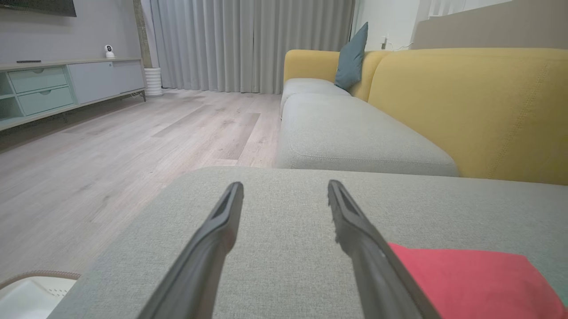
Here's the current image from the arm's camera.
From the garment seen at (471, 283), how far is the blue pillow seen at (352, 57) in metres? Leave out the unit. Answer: 1.89
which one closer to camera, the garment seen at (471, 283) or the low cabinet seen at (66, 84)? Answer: garment
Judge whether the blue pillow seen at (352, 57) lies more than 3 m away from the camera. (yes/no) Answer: No
